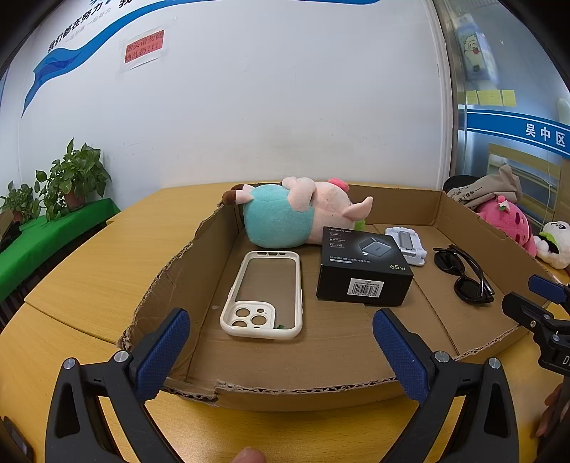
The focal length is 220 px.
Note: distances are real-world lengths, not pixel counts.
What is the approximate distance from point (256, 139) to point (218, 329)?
78.2cm

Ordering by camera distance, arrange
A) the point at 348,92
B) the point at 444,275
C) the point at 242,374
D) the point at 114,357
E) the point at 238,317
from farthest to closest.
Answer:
the point at 348,92
the point at 444,275
the point at 238,317
the point at 242,374
the point at 114,357

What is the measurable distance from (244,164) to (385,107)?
2.138ft

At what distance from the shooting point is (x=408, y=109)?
27.55 inches

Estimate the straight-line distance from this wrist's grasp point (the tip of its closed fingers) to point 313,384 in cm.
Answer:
7.8

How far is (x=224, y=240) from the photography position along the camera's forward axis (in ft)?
0.984

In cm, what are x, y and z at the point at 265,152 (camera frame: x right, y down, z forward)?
(-6.4, -37.3, 81.9)

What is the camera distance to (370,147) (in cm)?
79.7

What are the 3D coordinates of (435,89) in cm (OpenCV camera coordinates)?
(71.8, -73.1, 62.7)

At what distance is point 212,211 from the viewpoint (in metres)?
0.540

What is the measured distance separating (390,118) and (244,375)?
3.267 feet

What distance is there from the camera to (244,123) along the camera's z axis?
75.9 centimetres

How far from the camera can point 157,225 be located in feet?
1.532

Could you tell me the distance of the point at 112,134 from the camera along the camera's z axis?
72.4cm

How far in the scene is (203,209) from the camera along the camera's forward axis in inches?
21.80

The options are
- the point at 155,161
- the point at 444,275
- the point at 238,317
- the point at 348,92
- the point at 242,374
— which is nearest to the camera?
the point at 242,374

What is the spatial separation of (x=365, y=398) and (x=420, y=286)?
0.188m

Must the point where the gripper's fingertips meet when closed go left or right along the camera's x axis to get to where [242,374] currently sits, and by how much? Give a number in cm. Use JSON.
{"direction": "left", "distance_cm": 3.1}

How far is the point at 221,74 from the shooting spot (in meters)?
0.652

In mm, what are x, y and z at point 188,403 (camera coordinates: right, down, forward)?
(-74, 126, 131)

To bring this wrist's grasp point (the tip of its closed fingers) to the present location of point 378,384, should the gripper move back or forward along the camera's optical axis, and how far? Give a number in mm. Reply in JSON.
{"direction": "back", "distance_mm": 37}

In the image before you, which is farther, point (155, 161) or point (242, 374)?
point (155, 161)

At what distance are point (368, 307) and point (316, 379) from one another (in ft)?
0.343

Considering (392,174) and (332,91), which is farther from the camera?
(392,174)

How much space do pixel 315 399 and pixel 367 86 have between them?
0.993m

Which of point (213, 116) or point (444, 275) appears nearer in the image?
point (444, 275)

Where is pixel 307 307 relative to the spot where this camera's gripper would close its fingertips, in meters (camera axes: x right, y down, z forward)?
(0.028, 0.030, 0.093)
